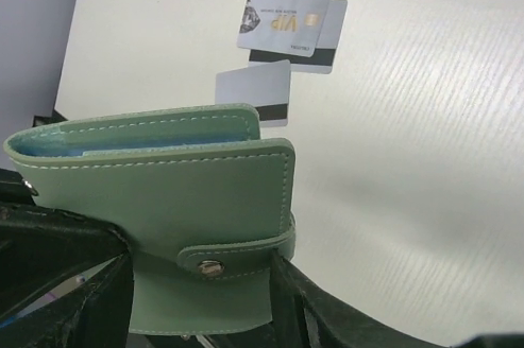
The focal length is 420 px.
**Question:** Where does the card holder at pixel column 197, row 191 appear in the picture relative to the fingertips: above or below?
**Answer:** above

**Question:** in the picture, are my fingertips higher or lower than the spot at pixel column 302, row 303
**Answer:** higher

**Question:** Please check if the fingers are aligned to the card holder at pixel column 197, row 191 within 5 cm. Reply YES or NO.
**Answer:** YES

